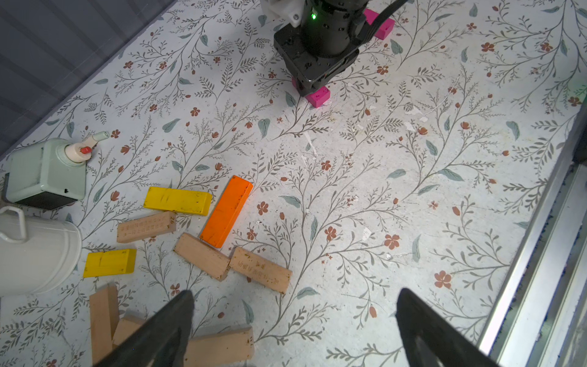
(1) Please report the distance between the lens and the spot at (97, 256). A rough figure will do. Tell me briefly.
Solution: Approximately 271 mm.
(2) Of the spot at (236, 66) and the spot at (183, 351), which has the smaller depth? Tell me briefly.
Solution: It's the spot at (183, 351).
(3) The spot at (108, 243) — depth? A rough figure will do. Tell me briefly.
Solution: Close to 290 mm.
